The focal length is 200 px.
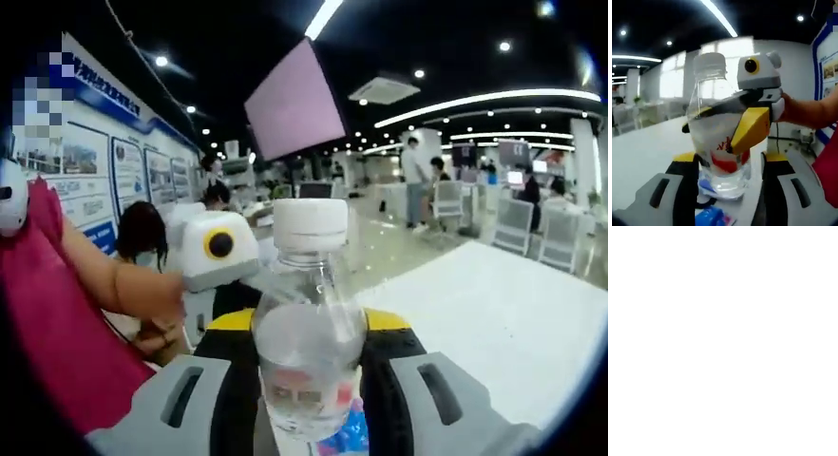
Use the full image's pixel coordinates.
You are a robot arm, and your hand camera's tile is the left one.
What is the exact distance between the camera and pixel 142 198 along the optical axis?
1.72 meters

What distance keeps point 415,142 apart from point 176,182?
4325mm

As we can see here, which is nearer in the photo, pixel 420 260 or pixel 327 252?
pixel 327 252

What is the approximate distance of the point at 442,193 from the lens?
2425 mm

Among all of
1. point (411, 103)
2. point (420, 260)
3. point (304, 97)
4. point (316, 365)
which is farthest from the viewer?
point (411, 103)

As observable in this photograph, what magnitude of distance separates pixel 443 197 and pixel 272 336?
10.212ft

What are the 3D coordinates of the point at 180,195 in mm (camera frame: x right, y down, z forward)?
(-2369, -548, 3208)

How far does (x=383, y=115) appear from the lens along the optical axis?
14.448 ft

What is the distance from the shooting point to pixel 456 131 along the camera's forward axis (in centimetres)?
421.1

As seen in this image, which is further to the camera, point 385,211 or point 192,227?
point 385,211

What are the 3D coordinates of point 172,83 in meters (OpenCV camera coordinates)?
(-1.952, -2.039, 1.861)

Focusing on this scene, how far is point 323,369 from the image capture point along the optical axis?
70 millimetres

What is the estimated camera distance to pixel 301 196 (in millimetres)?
934

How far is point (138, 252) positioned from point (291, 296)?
742mm

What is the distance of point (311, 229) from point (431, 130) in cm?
629.8

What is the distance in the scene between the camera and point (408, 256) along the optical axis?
8.325ft

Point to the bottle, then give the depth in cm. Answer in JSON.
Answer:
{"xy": [308, 356], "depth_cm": 7.1}

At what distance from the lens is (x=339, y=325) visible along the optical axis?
75mm
